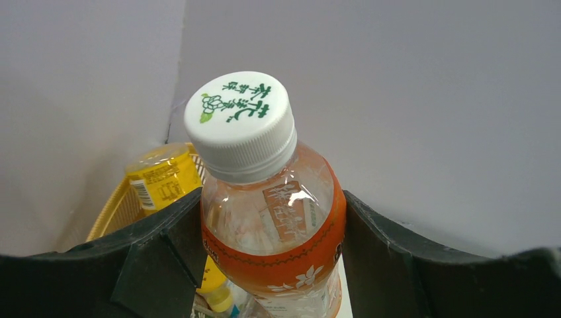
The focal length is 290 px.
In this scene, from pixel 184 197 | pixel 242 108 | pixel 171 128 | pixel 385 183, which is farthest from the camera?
pixel 385 183

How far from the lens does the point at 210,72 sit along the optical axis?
53.3 cm

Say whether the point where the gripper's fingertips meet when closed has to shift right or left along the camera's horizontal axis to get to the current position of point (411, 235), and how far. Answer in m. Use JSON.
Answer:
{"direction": "right", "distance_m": 0.043}

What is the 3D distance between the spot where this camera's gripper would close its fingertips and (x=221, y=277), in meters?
0.242

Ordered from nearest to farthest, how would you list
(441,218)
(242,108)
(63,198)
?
(242,108)
(63,198)
(441,218)

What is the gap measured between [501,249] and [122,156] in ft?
3.538

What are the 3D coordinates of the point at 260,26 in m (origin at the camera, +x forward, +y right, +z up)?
(0.454, -0.038, 0.215)

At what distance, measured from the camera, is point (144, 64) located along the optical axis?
1.287 ft

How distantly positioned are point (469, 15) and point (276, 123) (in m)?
0.452

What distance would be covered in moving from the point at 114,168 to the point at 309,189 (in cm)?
35.5

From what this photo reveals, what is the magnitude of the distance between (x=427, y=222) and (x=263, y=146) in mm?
876

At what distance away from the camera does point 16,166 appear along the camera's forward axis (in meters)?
0.216

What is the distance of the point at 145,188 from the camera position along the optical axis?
10.92 inches

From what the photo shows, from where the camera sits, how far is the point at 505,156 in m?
0.592

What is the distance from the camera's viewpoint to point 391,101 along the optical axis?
1.755 feet

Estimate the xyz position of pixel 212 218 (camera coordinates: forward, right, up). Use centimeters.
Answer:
(11.1, -2.8, -2.2)

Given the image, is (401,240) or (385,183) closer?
(401,240)

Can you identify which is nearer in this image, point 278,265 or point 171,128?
point 278,265

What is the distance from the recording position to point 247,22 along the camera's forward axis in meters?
0.451

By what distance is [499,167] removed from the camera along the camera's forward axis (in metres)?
0.622

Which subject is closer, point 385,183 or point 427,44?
point 427,44

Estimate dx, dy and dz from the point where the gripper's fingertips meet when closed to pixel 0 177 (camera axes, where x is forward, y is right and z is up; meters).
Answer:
(0.057, -0.201, 0.005)

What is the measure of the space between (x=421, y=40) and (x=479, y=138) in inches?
10.30

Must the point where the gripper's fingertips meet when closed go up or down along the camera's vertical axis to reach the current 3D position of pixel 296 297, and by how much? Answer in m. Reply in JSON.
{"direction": "down", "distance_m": 0.044}

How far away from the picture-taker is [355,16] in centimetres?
42.8

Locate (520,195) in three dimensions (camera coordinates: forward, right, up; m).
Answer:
(0.682, 0.567, -0.079)
